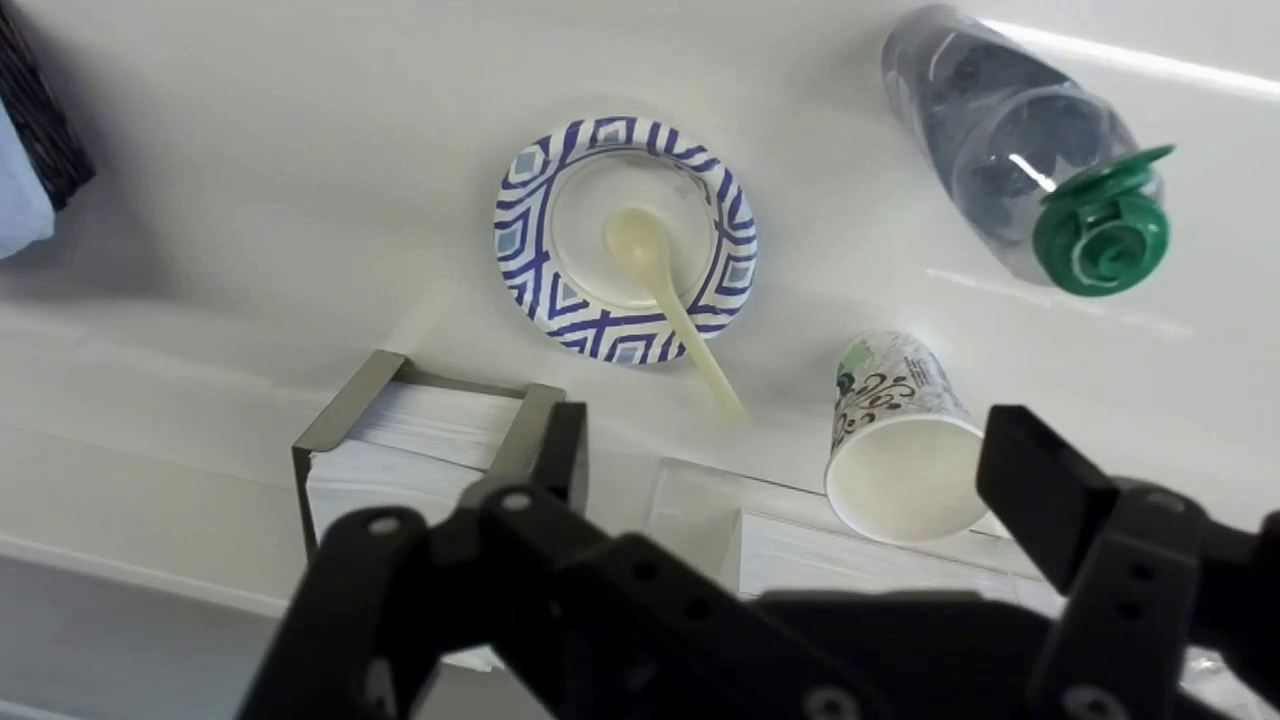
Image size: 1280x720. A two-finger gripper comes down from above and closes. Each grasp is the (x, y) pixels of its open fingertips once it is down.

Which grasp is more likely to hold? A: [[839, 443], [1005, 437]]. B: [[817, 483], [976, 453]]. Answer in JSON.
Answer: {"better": "B", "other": "finger_hits_object"}

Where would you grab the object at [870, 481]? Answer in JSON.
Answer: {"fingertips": [[813, 466], [974, 453]]}

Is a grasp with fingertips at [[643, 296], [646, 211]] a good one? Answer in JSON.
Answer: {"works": false, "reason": "slips"}

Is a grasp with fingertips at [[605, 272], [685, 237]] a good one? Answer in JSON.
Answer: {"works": true}

